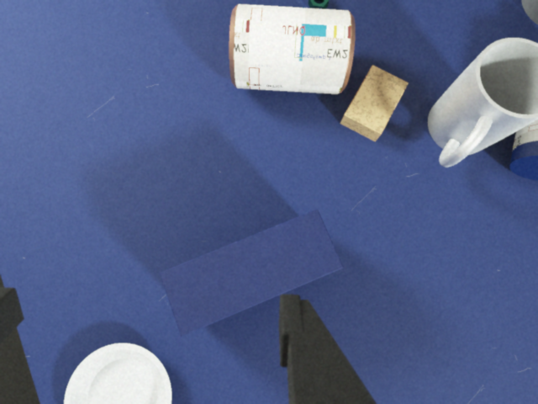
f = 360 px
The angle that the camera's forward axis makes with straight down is 12 degrees.
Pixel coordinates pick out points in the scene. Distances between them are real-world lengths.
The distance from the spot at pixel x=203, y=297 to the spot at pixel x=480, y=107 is 26.4 centimetres.
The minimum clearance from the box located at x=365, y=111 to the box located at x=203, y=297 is 10.9 centimetres.
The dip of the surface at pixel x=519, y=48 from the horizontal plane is 90 degrees.
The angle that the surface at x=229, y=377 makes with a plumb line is 90 degrees.
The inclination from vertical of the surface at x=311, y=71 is 30 degrees.
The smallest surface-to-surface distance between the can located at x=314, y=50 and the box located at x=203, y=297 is 12.5 centimetres.
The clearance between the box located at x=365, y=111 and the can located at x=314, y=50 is 1.3 centimetres.
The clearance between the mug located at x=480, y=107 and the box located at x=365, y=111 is 3.4 centimetres.
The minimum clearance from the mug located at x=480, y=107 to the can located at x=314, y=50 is 9.3 centimetres.
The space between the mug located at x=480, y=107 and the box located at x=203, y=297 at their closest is 12.8 centimetres.
